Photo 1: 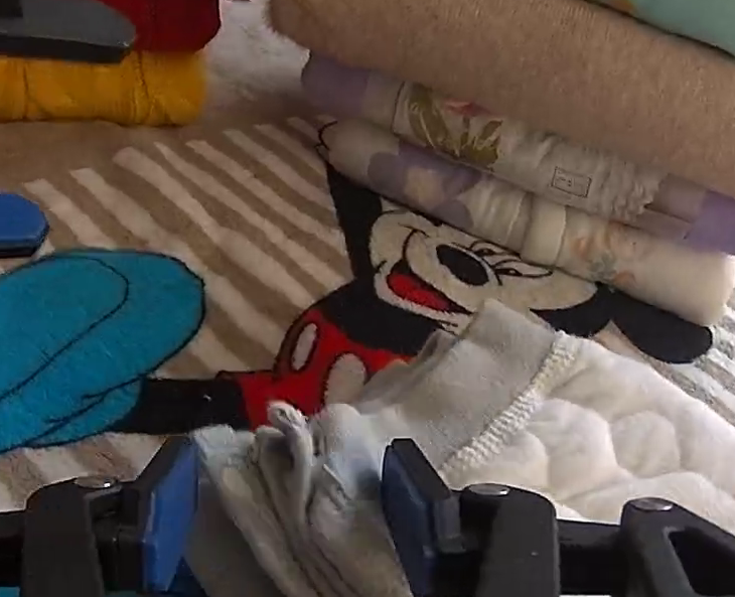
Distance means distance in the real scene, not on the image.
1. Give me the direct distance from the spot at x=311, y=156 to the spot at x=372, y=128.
43 millimetres.
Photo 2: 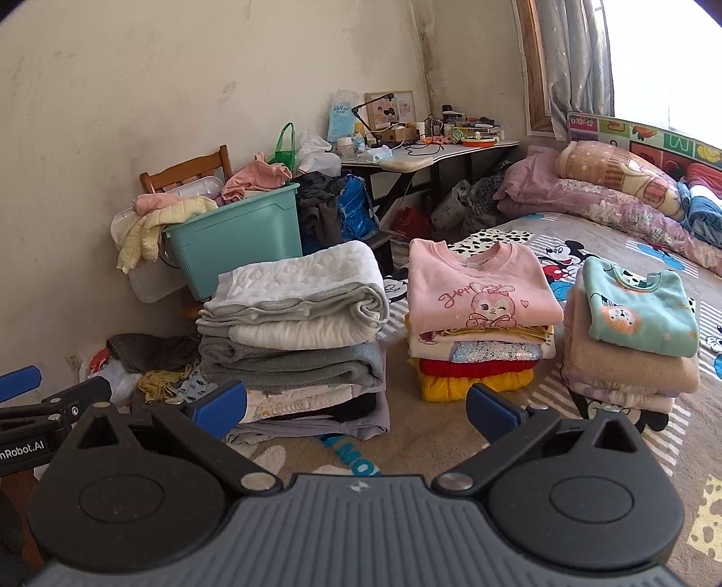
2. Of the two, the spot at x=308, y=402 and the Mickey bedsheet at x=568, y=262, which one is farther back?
The Mickey bedsheet at x=568, y=262.
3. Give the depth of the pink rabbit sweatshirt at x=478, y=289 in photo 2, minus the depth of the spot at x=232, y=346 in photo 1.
175 millimetres.
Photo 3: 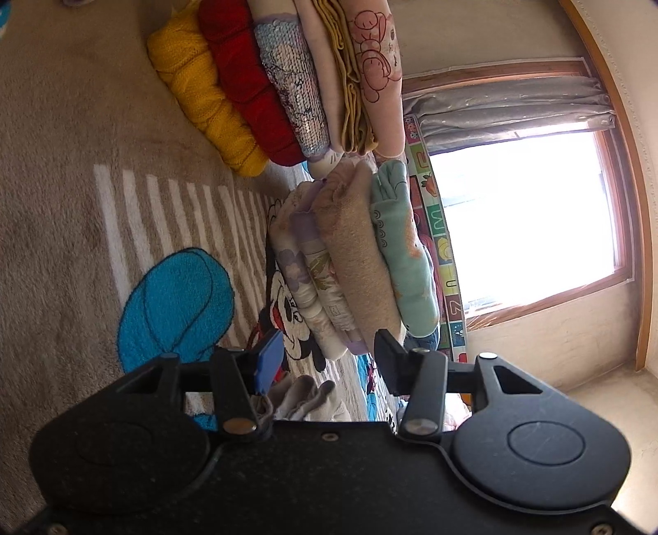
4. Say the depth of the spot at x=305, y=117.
236 millimetres.
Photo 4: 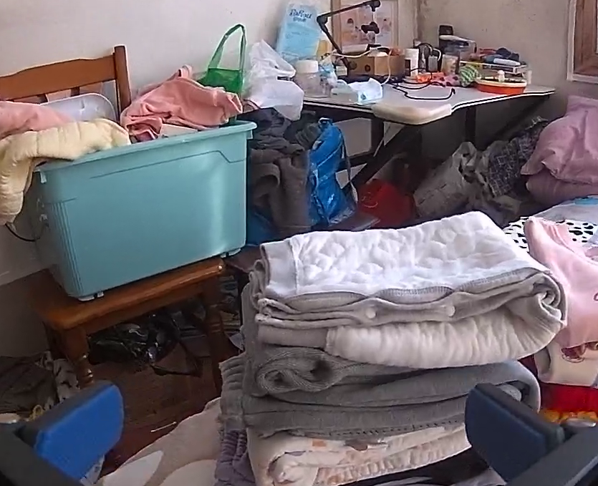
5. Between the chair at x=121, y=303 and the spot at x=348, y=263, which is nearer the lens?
The spot at x=348, y=263.
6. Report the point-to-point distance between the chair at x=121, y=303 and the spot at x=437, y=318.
828 millimetres.
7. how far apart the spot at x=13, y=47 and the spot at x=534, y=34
1785 millimetres.
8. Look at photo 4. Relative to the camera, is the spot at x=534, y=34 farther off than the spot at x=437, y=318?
Yes.
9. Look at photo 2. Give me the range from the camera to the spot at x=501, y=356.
440 millimetres.
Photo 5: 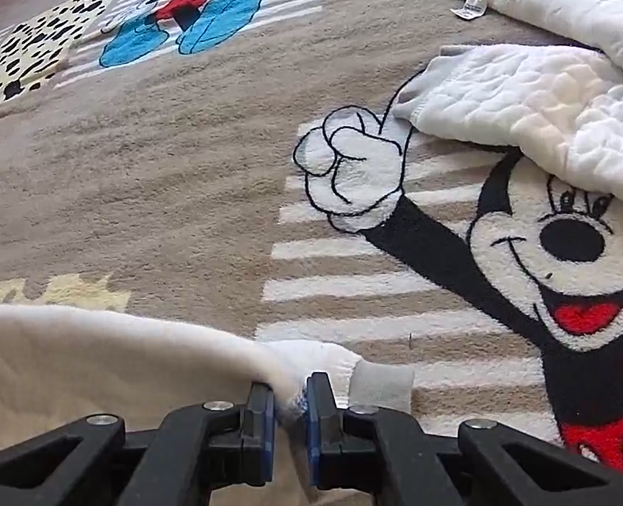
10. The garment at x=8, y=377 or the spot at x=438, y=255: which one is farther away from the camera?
The spot at x=438, y=255.
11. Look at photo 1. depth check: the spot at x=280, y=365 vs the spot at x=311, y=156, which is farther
The spot at x=311, y=156.
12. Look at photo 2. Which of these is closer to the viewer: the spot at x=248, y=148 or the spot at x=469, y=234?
The spot at x=248, y=148.
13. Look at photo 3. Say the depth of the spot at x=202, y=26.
170 millimetres.
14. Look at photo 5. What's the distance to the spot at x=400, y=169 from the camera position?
273 millimetres.
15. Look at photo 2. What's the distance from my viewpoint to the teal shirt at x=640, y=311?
354 millimetres.
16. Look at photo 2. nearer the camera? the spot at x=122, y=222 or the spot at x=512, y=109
The spot at x=122, y=222.
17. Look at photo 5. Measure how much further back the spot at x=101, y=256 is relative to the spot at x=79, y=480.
238 millimetres.
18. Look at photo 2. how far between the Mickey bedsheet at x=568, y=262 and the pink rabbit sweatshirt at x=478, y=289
597 millimetres.
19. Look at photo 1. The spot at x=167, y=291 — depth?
265 millimetres.
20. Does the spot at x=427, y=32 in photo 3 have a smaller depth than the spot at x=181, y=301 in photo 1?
No.
